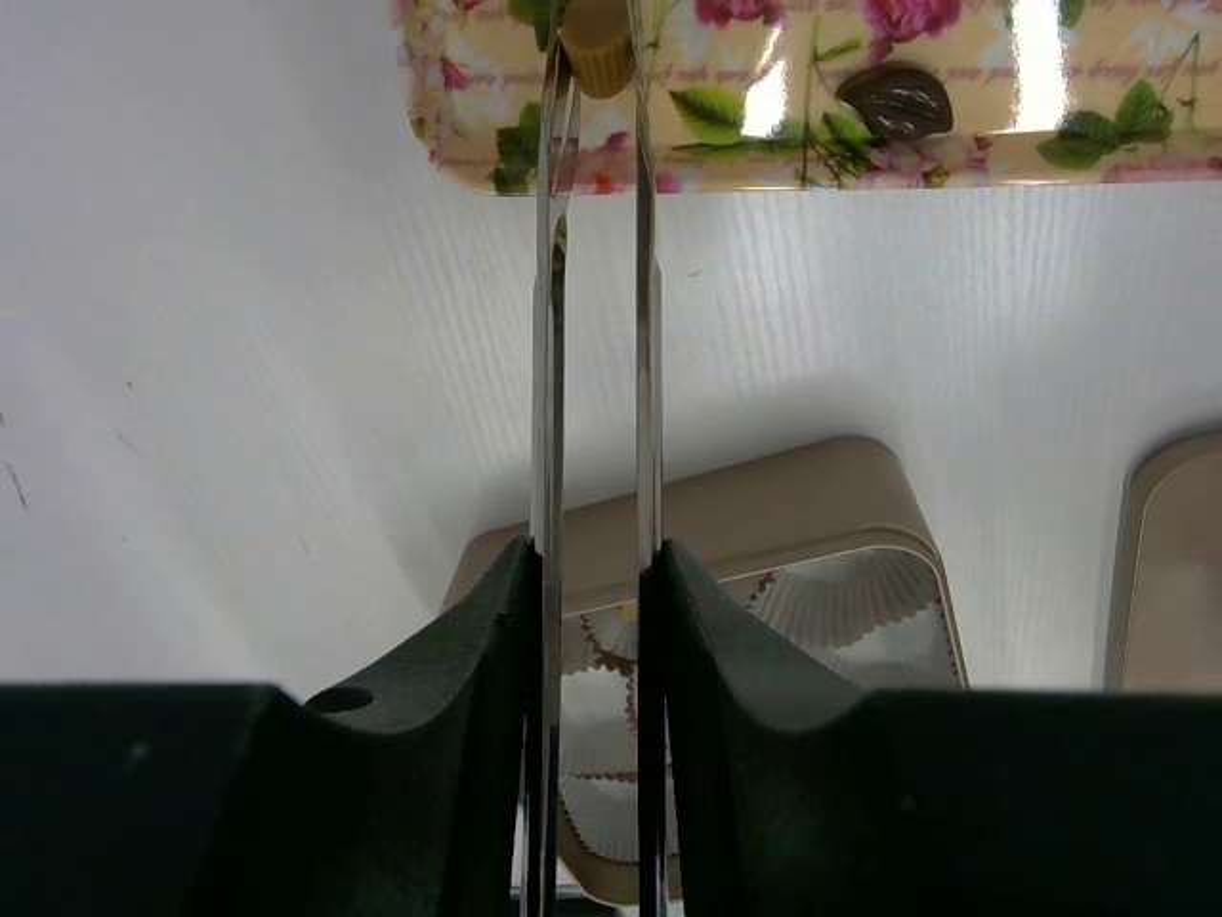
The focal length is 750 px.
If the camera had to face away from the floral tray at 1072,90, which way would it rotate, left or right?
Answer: Left.
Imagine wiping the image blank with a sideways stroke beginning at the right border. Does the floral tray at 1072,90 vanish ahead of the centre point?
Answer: Yes.
